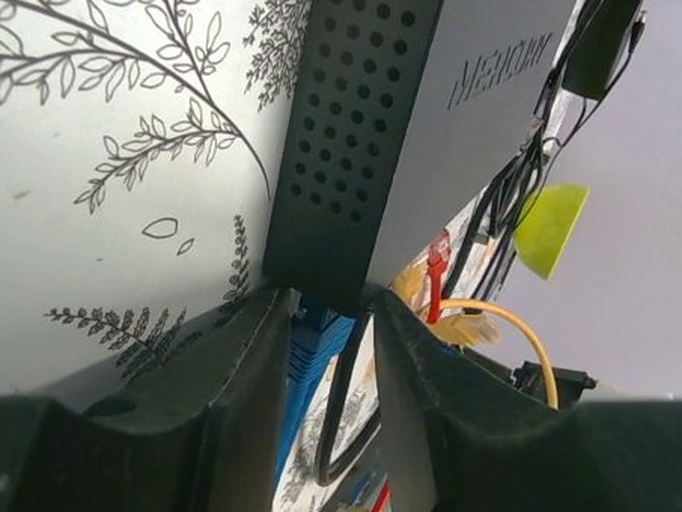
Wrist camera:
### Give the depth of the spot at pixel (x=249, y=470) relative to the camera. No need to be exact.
around 86 mm

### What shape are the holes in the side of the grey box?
Round

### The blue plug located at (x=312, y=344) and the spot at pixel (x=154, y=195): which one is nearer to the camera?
the spot at pixel (x=154, y=195)

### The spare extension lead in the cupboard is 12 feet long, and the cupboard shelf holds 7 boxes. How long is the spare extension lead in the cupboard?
The spare extension lead is 12 feet long.

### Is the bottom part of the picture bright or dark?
Mostly dark and shadowy

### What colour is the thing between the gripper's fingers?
Blue

